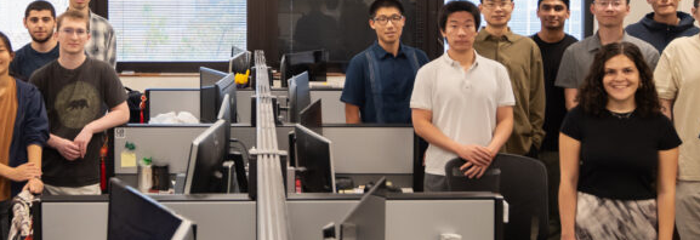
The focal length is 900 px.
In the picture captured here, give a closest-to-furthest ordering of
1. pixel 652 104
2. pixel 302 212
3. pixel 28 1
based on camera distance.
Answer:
1. pixel 302 212
2. pixel 652 104
3. pixel 28 1

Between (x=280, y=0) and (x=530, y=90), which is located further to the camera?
(x=280, y=0)

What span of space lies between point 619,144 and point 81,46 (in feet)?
6.17

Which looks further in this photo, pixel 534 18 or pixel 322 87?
pixel 534 18

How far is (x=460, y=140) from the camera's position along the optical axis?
3.35m

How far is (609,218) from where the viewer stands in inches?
110

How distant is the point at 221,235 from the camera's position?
83.9 inches

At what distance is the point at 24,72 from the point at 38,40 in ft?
0.49

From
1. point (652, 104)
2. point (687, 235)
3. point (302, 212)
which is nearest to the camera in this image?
point (302, 212)

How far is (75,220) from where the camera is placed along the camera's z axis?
7.01ft

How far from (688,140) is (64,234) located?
2.24 m

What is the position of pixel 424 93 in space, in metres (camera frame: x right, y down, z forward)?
(0.27, -0.10, 3.40)

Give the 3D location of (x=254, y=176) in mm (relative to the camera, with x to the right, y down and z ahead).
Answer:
(-230, 135, 2134)

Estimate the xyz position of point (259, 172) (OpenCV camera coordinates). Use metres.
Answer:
(-0.21, 0.12, 2.09)

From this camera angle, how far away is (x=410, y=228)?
220 centimetres

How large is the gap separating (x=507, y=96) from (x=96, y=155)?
1.54 m

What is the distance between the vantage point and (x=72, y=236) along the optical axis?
2144mm

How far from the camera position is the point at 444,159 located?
336 centimetres

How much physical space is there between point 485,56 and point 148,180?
5.06 feet

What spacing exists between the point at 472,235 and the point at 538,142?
1711mm

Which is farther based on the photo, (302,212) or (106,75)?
(106,75)

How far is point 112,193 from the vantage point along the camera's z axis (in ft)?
5.34

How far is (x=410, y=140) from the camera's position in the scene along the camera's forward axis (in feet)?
12.5
